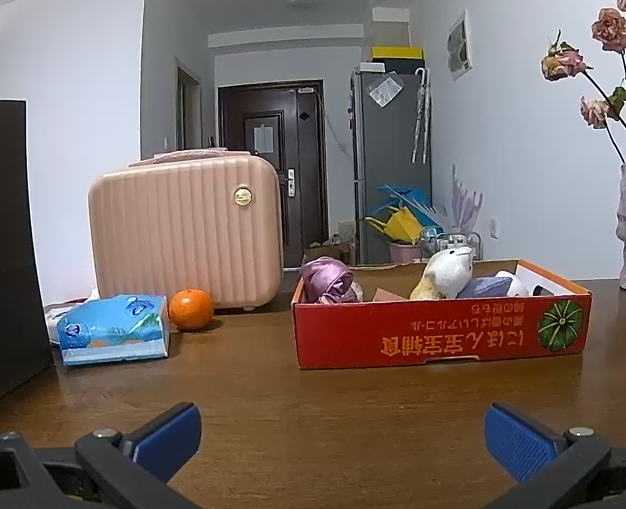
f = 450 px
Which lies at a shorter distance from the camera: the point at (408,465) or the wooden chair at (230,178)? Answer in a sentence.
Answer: I don't see a wooden chair.
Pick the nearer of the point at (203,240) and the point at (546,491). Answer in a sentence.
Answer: The point at (546,491) is closest.
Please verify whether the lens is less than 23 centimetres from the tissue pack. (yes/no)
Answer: No.
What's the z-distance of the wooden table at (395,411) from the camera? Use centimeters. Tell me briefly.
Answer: Somewhere near 35.0 centimetres.
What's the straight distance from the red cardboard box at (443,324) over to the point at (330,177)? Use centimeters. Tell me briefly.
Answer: Looks like 461.9 centimetres.
